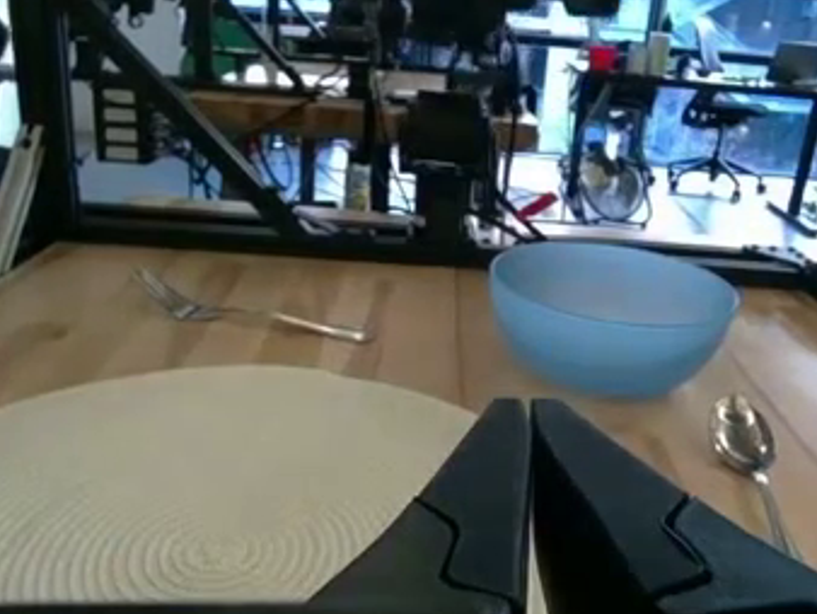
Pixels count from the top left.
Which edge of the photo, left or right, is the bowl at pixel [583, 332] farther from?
Left
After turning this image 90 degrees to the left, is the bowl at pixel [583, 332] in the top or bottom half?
Top
